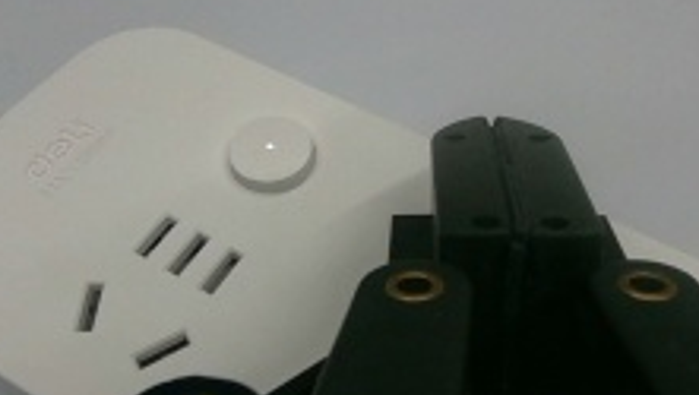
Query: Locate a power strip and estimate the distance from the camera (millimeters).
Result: (90, 248), 112 mm
